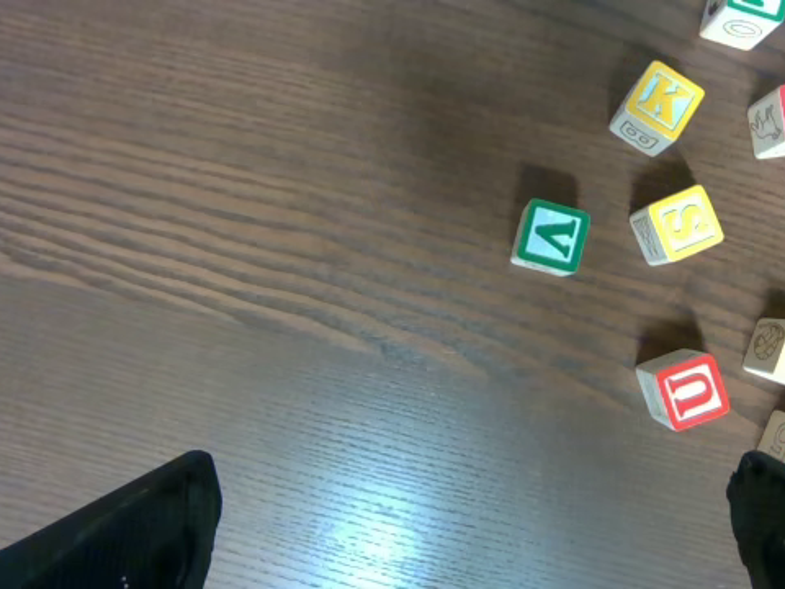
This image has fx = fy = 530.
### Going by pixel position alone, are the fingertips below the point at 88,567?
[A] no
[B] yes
[A] no

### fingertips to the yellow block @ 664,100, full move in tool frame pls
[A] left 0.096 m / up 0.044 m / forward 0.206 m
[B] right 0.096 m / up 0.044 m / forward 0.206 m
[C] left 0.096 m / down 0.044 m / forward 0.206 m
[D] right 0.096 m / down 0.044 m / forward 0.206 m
[B] right 0.096 m / up 0.044 m / forward 0.206 m

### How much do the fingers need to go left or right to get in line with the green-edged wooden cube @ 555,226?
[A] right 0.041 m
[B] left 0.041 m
[A] right 0.041 m

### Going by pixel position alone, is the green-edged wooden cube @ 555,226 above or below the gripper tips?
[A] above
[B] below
[A] above

